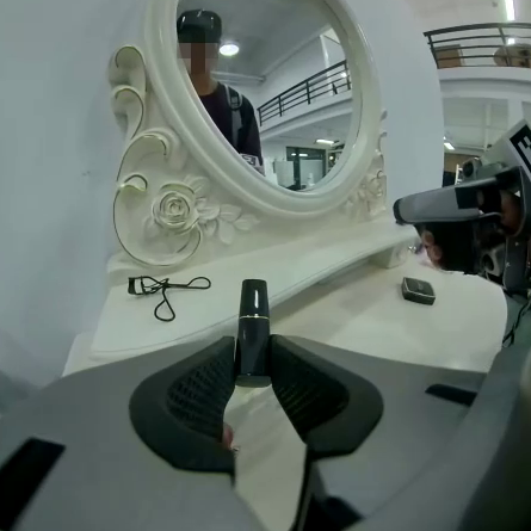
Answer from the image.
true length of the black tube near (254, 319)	6.8 cm.
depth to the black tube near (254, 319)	10.8 cm.
